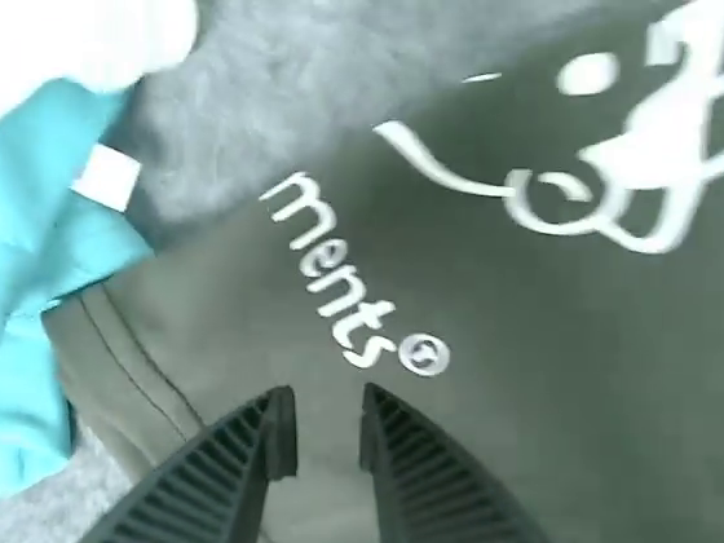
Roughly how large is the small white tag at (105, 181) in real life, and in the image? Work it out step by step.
True size ≈ 1.4 cm
Edge pixels: (97, 201), (118, 153)
Apparent size = √((118 − 97)² + (201 − 153)²) = 52 px
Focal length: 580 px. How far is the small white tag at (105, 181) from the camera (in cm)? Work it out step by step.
Distance = focal length × true size / apparent size = 580 × 1.4 / 52 = 15.6 cm
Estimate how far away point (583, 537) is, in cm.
16.8
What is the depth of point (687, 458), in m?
0.167
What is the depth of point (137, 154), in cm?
17.3
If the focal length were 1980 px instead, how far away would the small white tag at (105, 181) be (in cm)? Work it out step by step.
Distance = focal length × true size / apparent size = 1980 × 1.4 / 52 = 53.3 cm
